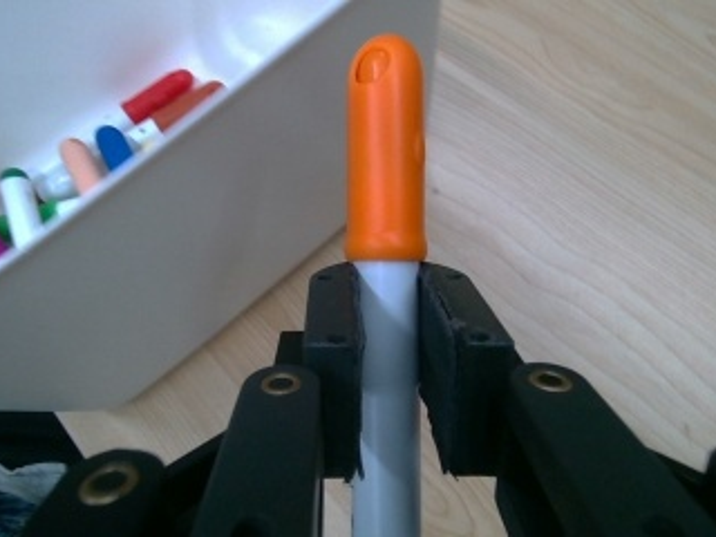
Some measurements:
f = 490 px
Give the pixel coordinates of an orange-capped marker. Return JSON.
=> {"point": [385, 157]}
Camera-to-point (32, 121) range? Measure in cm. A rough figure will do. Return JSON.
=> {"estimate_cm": 27}
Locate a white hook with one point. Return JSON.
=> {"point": null}
